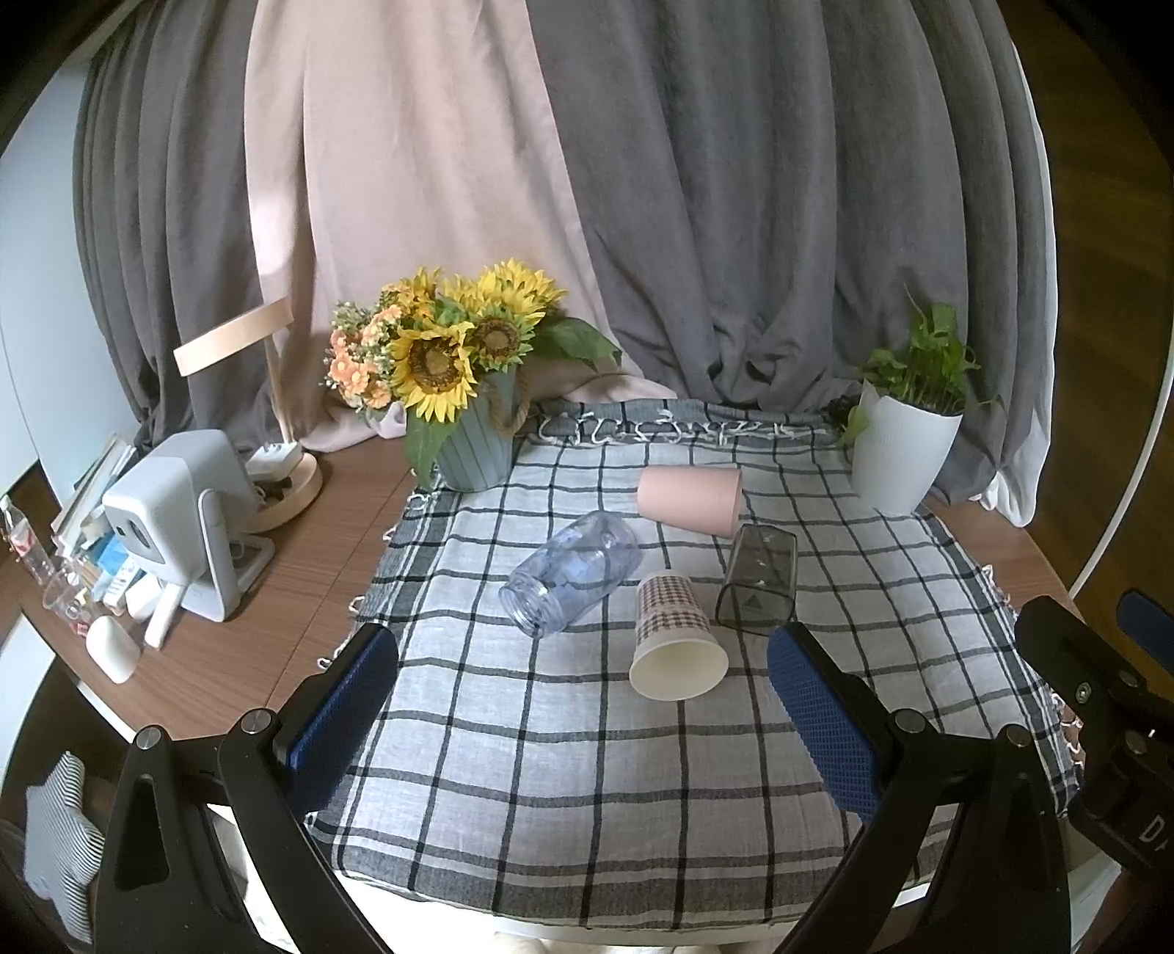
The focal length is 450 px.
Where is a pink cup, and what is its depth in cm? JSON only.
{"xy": [690, 500], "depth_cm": 45.3}
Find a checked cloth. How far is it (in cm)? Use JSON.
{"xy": [558, 749], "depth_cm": 29.0}
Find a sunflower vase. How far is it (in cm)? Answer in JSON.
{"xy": [474, 441], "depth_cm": 51.0}
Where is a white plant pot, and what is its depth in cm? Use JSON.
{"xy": [903, 459], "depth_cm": 42.8}
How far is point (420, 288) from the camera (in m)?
0.430
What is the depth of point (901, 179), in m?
0.341
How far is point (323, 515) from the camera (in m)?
0.545
